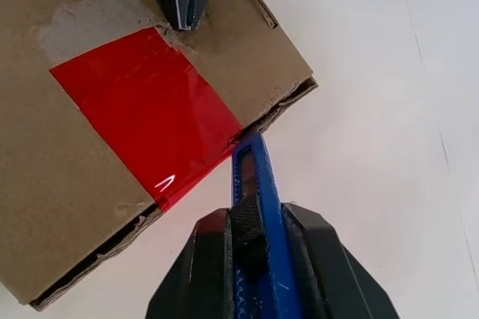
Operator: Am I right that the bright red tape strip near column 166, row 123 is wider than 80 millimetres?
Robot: No.
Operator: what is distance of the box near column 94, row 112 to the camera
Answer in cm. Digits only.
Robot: 11.1
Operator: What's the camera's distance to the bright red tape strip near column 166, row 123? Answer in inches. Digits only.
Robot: 4.7
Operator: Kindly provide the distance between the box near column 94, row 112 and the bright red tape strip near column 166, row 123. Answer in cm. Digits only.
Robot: 2.3
